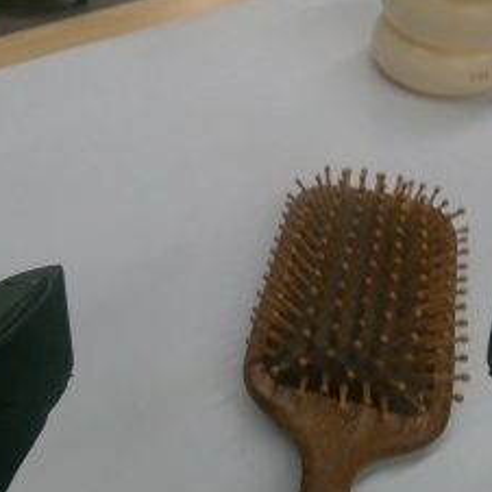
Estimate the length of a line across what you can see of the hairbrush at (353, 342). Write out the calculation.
Actual span ≈ 8.6 cm
Edge pixels: (249, 342), (460, 342)
Apparent span = 460 − 249 = 211 px
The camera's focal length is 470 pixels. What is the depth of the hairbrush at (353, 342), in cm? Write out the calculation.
Depth = focal length × actual span / apparent span = 470 × 8.6 / 211 = 19.2 cm
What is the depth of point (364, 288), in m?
0.196
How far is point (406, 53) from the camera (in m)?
0.304
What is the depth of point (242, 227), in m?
0.254
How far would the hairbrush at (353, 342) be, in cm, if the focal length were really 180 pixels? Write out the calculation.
Depth = focal length × actual span / apparent span = 180 × 8.6 / 211 = 7.3 cm
